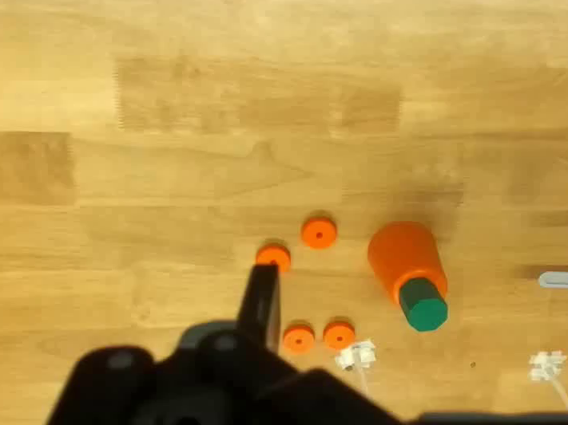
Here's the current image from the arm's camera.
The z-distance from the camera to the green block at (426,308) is 0.53 m.
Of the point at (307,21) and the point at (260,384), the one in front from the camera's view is the point at (260,384).
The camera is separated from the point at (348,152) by 0.59 m.
